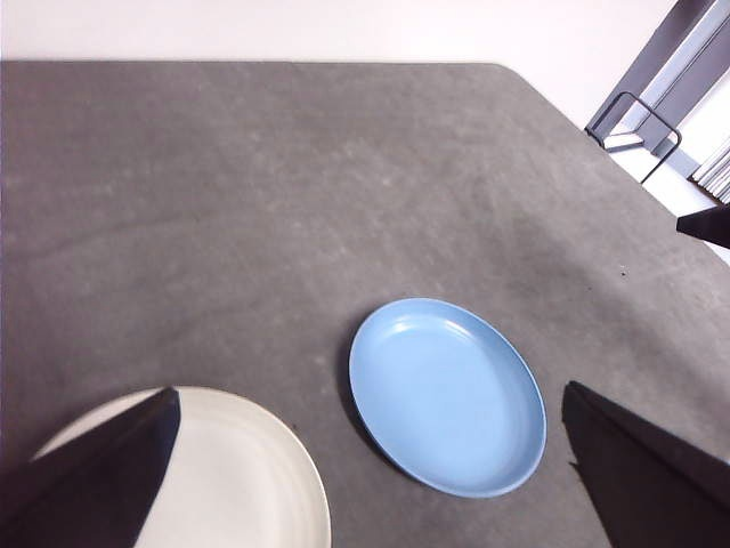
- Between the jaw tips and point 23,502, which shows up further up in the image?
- The jaw tips
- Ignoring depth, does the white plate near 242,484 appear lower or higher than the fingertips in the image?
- Lower
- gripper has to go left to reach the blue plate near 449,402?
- Nope
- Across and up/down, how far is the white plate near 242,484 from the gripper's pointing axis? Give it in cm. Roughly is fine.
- 10cm to the left and 21cm down
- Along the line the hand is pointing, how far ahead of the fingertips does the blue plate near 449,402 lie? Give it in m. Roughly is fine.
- 0.31m
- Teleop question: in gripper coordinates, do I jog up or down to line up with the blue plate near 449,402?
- Down
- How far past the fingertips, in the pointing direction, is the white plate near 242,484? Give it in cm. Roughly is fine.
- 20cm
